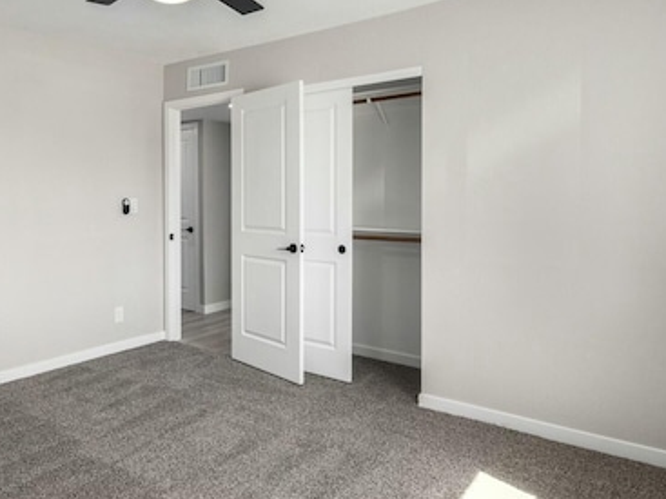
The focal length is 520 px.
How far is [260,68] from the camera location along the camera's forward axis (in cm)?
387

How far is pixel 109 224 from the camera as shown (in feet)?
13.3

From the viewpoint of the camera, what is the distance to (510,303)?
3.16 m

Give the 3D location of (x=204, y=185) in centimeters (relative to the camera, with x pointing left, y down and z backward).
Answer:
(147, -72, -573)

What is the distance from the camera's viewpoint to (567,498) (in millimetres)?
2527

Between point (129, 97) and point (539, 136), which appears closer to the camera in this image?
point (539, 136)

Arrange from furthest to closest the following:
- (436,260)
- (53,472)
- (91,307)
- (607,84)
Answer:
(91,307)
(436,260)
(607,84)
(53,472)

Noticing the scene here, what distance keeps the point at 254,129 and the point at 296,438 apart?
2.13 meters

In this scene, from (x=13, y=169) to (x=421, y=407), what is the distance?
3.13 meters

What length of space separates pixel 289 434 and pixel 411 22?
254cm

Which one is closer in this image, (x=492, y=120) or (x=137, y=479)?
(x=137, y=479)

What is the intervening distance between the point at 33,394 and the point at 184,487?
155cm

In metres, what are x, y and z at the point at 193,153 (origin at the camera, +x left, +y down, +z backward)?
(1.62, -1.11, -5.79)

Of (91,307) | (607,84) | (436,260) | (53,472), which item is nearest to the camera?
(53,472)

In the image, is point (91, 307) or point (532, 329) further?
point (91, 307)

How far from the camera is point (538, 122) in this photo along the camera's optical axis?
2.98m

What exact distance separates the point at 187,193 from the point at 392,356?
300 cm

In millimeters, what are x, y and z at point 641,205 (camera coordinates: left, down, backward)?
(-1441, -225, -2808)

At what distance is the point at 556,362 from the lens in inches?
121

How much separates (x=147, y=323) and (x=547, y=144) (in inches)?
132

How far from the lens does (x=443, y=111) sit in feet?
10.6

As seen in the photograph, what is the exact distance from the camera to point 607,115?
2.83m

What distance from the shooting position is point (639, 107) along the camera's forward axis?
2.77 m
